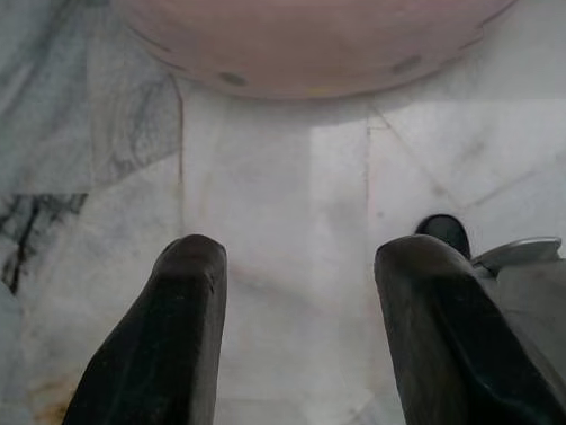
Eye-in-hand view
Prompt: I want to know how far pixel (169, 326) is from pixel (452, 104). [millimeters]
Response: That's roughly 609 mm.

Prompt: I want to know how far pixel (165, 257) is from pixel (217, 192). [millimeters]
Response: That's roughly 558 mm.

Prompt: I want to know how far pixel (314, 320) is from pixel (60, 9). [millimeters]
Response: That's roughly 586 mm.

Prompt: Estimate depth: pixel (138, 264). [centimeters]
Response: Somewhere near 65 cm.

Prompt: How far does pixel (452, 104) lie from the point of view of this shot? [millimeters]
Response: 601 mm.

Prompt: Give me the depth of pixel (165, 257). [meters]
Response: The camera is 0.09 m from pixel (165, 257).

